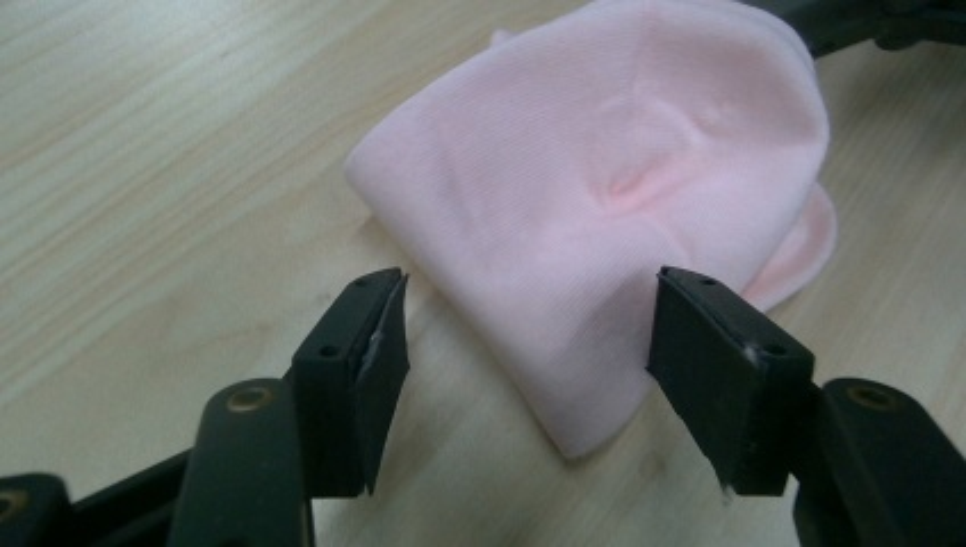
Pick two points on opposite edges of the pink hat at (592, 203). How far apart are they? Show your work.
Real span: about 8.4 cm
Opposite edges: (460, 306), (798, 43)
Span in the image = sqrt((798 - 460)^2 + (306 - 43)^2) = 428 px
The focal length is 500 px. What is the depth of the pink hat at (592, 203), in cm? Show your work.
Depth = focal length * real span / span in the image = 500 * 8.4 / 428 = 9.8 cm
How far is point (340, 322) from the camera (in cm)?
7.7
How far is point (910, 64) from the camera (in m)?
0.160
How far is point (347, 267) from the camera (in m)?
0.124
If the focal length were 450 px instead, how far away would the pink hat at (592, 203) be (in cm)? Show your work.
Depth = focal length * real span / span in the image = 450 * 8.4 / 428 = 8.8 cm
